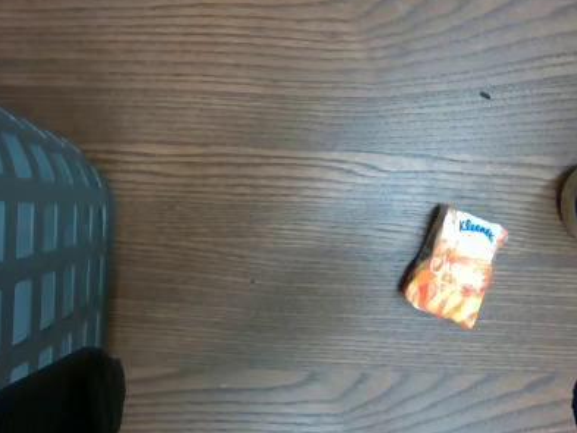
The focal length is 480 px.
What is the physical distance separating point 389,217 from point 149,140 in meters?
0.185

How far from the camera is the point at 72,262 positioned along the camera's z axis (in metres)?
0.273

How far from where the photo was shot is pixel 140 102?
360 millimetres

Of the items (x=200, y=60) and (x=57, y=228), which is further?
(x=200, y=60)

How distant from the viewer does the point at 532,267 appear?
1.117 ft

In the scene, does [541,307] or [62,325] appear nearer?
[62,325]

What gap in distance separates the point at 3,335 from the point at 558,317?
13.64 inches

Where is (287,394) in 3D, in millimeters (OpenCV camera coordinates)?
(0, 132, 358)

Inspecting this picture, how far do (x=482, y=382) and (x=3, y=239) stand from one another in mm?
317

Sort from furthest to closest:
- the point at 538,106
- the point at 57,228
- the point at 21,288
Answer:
the point at 538,106, the point at 57,228, the point at 21,288

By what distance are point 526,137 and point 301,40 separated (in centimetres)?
18.2

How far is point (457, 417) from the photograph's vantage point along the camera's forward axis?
34.8 centimetres

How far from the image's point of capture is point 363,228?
350mm

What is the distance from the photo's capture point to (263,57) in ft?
1.156

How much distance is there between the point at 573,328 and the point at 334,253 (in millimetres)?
191

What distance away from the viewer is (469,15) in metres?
0.339

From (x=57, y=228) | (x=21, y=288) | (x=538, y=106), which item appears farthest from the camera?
(x=538, y=106)

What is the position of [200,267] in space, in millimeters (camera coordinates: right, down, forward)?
(-63, 38, 360)

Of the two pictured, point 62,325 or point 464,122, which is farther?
point 464,122

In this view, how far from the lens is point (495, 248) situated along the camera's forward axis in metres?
0.314

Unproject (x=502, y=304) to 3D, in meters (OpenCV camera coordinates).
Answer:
(0.161, 0.066, 0.343)

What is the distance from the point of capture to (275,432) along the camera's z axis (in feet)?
1.179

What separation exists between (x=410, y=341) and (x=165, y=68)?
0.270 metres
